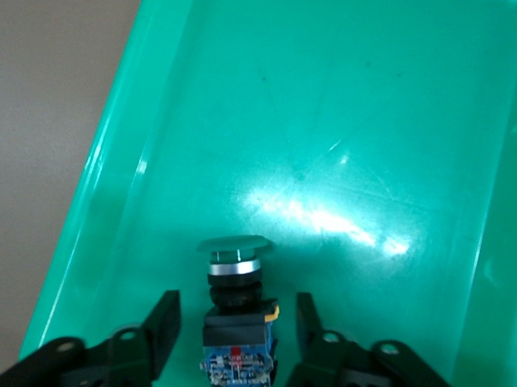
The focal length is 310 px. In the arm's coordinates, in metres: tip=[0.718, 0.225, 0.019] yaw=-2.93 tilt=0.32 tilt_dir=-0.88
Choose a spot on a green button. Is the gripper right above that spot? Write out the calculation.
Green button: pixel (237, 302)
Where the gripper would land: (239, 308)
Offset right in the image ≈ 0.000 m
Offset up in the image ≈ 0.003 m
Image right, in the arm's axes = (cos(yaw), sin(yaw)) = (cos(-2.93), sin(-2.93)) = (-0.978, -0.210)
Image up, in the arm's axes = (-sin(yaw), cos(yaw)) = (0.210, -0.978)
Move = offset right × image right + offset up × image up = 0.000 × (-0.978, -0.210) + 0.003 × (0.210, -0.978) = (0.001, -0.003) m
Goal = tip + move = (0.718, 0.225) + (0.001, -0.003) = (0.719, 0.222) m
Distance to move = √(0.001² + (-0.003)²) = 0.003 m
Lined up (within 0.02 m)? 0.003 < 0.02, so yes
